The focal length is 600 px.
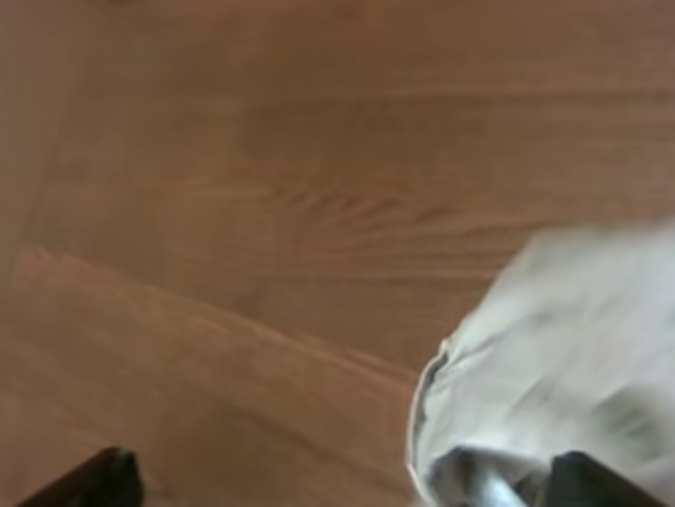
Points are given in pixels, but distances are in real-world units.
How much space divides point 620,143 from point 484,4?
6.80 inches

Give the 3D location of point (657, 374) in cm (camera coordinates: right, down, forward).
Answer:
(17.5, 6.6, 32.5)

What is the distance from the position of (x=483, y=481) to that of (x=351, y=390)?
11.9cm

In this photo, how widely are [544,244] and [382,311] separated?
0.413 feet

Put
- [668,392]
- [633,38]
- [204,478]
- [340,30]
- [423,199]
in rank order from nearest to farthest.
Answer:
[668,392] < [633,38] < [423,199] < [204,478] < [340,30]

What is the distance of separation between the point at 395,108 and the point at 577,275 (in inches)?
8.31

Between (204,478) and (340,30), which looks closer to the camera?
(204,478)

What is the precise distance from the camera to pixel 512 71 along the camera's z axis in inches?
17.36

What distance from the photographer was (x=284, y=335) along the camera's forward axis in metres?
0.499

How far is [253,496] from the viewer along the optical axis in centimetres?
47.0

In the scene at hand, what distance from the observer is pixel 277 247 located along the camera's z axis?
0.535m

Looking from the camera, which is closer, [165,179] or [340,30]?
[340,30]

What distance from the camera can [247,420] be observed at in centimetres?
49.6

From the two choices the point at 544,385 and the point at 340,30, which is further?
the point at 340,30

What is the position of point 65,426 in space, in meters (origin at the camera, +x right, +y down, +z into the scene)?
(-0.297, 0.188, 0.654)

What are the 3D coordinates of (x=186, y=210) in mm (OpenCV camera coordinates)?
(-158, -45, 634)

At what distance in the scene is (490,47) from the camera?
1.506ft

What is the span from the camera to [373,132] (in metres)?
0.507

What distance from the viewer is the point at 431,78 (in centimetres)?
48.6

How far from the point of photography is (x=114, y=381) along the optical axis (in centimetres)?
62.3

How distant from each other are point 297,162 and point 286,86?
3.66 inches

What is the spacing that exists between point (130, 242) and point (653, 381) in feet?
1.790

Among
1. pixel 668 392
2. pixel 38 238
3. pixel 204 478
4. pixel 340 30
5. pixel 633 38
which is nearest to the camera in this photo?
pixel 668 392
